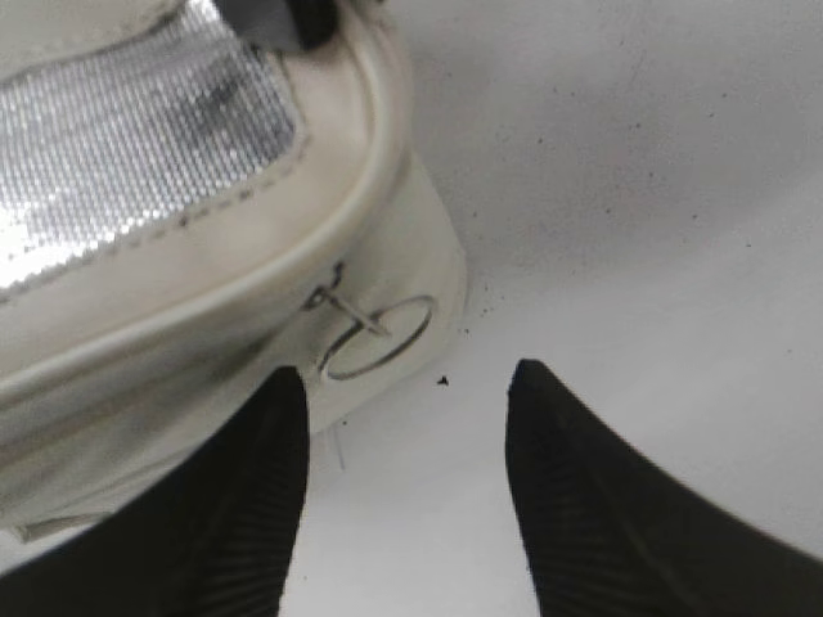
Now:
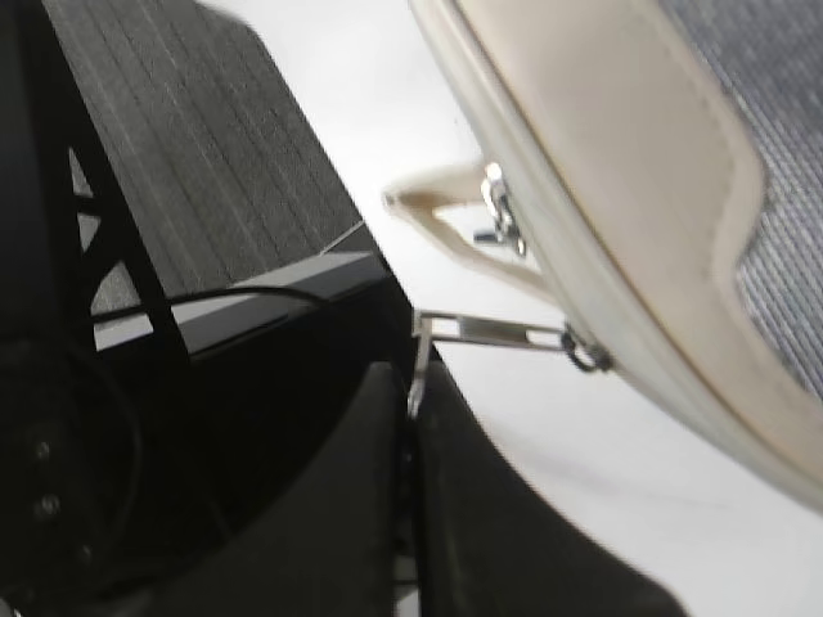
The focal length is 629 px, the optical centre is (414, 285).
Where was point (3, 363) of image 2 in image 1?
out of view
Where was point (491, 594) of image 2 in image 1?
on the gripper
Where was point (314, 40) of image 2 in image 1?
out of view
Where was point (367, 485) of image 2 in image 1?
on the gripper
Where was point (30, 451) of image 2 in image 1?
out of view
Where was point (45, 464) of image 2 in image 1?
out of view
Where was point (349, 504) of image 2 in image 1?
on the gripper
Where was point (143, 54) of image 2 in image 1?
out of view
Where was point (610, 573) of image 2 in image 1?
on the gripper
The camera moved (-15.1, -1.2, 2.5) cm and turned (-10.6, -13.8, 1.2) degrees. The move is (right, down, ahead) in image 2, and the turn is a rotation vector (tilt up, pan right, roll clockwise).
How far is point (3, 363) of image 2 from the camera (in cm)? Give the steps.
In image 1: out of view, so can't triangulate
Depth ≈ 31.5 cm
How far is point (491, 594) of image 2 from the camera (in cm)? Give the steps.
In image 1: it moves with the camera, so can't triangulate
Depth ≈ 5.7 cm
